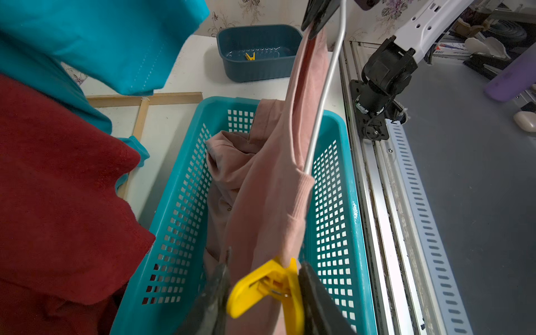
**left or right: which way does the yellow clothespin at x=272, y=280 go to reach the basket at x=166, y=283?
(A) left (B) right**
A

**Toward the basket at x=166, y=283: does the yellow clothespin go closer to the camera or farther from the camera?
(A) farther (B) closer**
A

